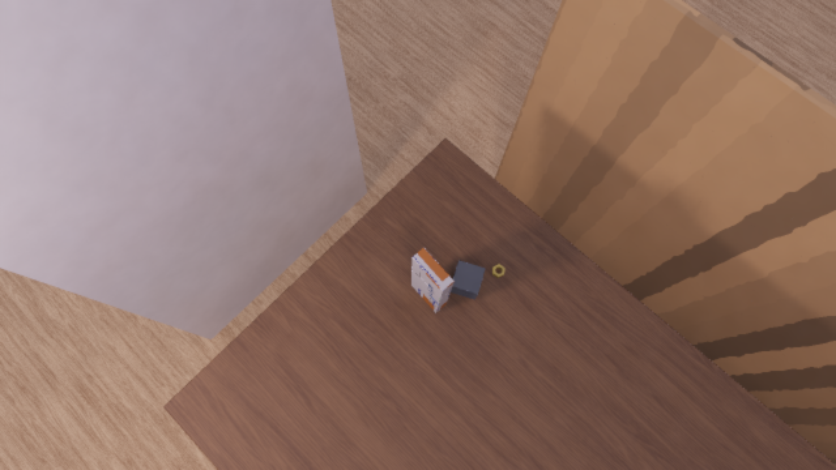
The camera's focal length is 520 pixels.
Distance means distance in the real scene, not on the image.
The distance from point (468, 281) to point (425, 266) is 14.9 cm.
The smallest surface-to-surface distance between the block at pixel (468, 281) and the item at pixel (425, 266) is 1.9 cm.
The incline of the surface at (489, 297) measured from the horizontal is 0 degrees.
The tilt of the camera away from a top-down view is 18 degrees.
